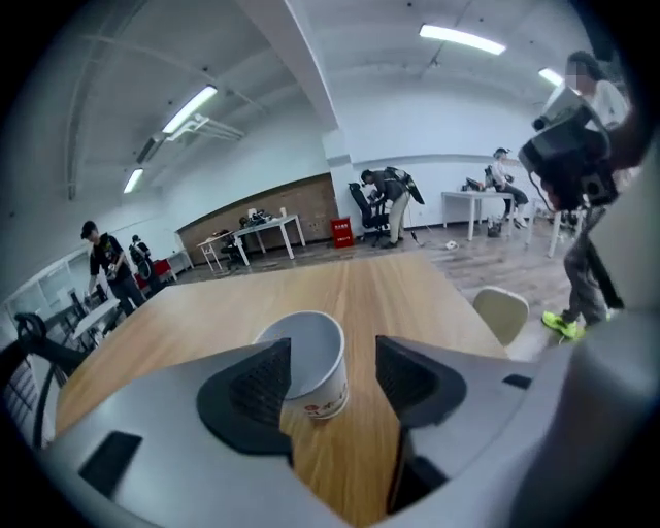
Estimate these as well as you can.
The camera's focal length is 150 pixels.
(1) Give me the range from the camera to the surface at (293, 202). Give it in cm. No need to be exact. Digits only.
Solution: 318
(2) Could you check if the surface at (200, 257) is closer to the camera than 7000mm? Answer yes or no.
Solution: yes
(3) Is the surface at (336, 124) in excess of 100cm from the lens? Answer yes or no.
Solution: yes
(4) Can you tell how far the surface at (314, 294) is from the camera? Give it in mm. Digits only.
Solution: 320
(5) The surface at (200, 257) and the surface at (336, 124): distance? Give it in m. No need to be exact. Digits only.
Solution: 5.29
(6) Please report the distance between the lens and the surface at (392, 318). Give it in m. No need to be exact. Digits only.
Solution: 0.22
